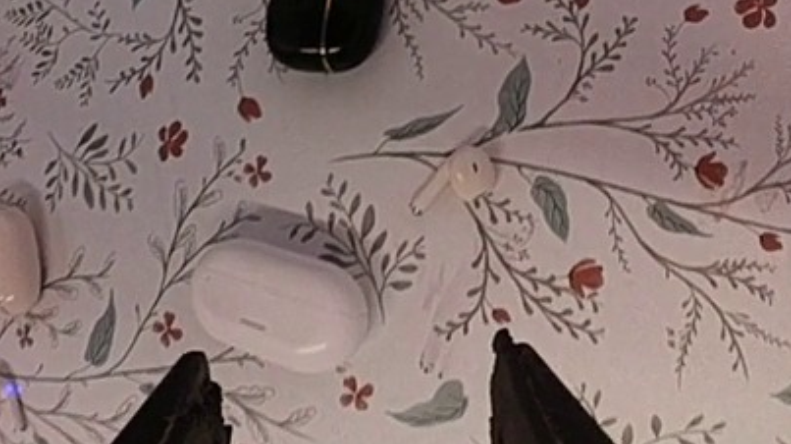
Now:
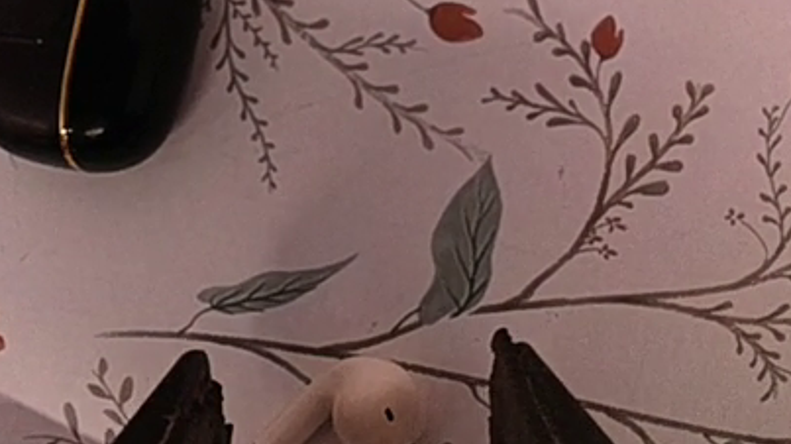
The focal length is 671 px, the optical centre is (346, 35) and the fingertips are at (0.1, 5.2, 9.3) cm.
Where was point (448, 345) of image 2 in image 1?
[506, 147]
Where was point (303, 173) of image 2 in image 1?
[435, 69]
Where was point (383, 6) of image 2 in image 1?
out of view
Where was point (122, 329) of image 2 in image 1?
[342, 155]
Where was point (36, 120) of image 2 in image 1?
[308, 48]
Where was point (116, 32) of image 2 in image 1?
[347, 4]
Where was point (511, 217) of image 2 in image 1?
[535, 83]
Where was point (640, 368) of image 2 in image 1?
[603, 158]
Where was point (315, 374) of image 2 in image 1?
[441, 163]
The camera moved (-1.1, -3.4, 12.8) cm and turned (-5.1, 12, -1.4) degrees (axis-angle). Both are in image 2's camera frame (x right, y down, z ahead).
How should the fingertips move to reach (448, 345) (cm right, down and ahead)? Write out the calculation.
In image 1: (506, 147)
Lens distortion: too large to triangulate
Depth: about 10.4 cm
Right of the camera: about 1.7 cm
Down from the camera: about 5.2 cm
Offset = (right, down, depth) - fingertips = (1.7, 5.2, 10.4) - (0.1, 5.2, 9.3) = (1.6, 0.0, 1.1) cm
Is that point where the fingertips would close? maybe
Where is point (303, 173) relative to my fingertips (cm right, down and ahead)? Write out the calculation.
In image 1: (435, 69)
Lens distortion: small
With the camera's turn undone = (435, 69) rotated by (5.1, -12, 1.4) degrees = (294, 9)
Disparity in y = 9 - 173 = -164 px
Pixels from centre = 9 - 35 = -26 px
Depth = (focal length * move down - pixels from centre * move ahead) / disparity = (671 * (-3.4) - (-26) * 12.8) / (-164) = (-2281.4 - (-332.8)) / (-164) = -1948.6 / (-164) = 11.9 cm
Right of the camera = (x - centre x) * depth / focal length = (303 - 346) * 11.9 / 671 = -0.8 cm
Down from the camera = (y - centre y) * depth / focal length = (173 - 35) * 11.9 / 671 = 2.4 cm
Offset = (right, down, depth) - fingertips = (-0.8, 2.4, 11.9) - (0.1, 5.2, 9.3) = (-0.9, -2.8, 2.6) cm
Is that point where the fingertips would close? no
